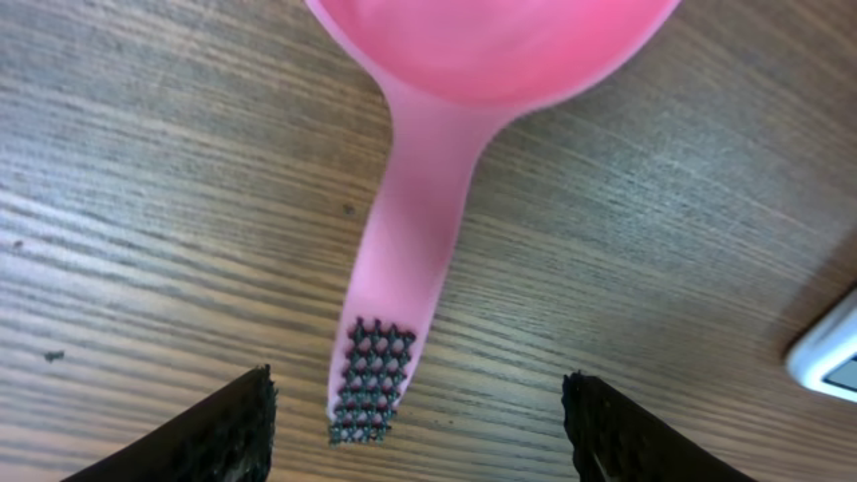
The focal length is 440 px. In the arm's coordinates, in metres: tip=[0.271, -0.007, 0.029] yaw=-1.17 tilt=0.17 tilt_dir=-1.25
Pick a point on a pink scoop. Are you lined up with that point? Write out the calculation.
Pink scoop: at (472, 60)
Spot straight below the gripper: (417, 360)
Offset right in the image: about 0.017 m
Offset up in the image: about 0.066 m
Image right, in the arm's axes = (cos(yaw), sin(yaw)) = (cos(-1.17), sin(-1.17)) = (0.390, -0.921)
Image up, in the arm's axes = (-sin(yaw), cos(yaw)) = (0.921, 0.390)
Move = offset right * image right + offset up * image up = 0.017 * (0.390, -0.921) + 0.066 * (0.921, 0.390) = (0.067, 0.010) m
Goal = tip + move = (0.271, -0.007) + (0.067, 0.010) = (0.338, 0.003) m
Length of the move = sqrt(0.067^2 + 0.010^2) = 0.068 m
Lined up (within 0.02 m)? 0.068 >= 0.02, so no
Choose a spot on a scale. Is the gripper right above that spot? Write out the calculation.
Scale: at (822, 355)
Spot straight below the gripper: (417, 360)
Offset right in the image: about 0.165 m
Offset up in the image: about -0.043 m
Image right, in the arm's axes = (cos(yaw), sin(yaw)) = (cos(-1.17), sin(-1.17)) = (0.390, -0.921)
Image up, in the arm's axes = (-sin(yaw), cos(yaw)) = (0.921, 0.390)
Move = offset right * image right + offset up * image up = 0.165 * (0.390, -0.921) + (-0.043) * (0.921, 0.390) = (0.025, -0.169) m
Goal = tip + move = (0.271, -0.007) + (0.025, -0.169) = (0.296, -0.176) m
Length of the move = sqrt(0.025^2 + (-0.169)^2) = 0.171 m
Lined up (within 0.02 m)? 0.171 >= 0.02, so no
